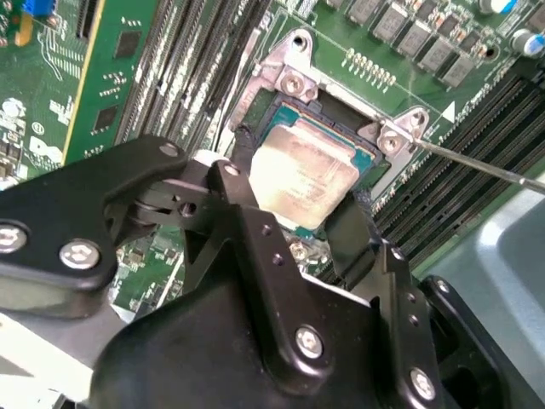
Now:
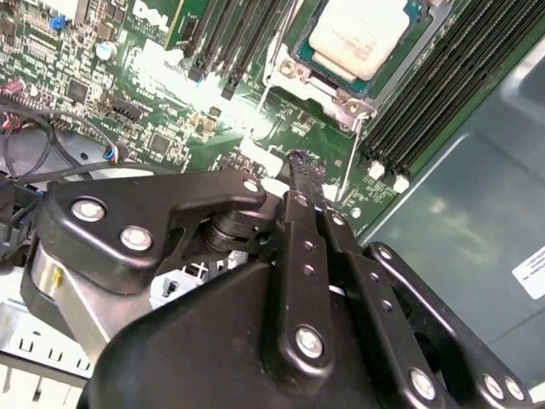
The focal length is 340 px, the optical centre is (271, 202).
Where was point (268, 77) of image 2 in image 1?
hidden
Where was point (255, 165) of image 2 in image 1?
hidden
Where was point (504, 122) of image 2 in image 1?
[476, 290]
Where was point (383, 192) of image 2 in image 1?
hidden
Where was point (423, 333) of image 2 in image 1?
on the gripper
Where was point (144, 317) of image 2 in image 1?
on the gripper
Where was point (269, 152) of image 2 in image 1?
hidden
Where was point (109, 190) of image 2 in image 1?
on the gripper
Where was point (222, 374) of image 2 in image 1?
on the gripper
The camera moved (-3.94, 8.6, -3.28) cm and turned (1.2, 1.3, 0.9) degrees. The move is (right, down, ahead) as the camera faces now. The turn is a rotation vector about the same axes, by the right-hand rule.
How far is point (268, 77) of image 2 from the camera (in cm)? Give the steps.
In image 1: hidden, so can't triangulate
Estimated depth ≈ 20.1 cm
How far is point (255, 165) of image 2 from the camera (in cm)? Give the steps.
In image 1: hidden, so can't triangulate
Estimated depth ≈ 23.5 cm
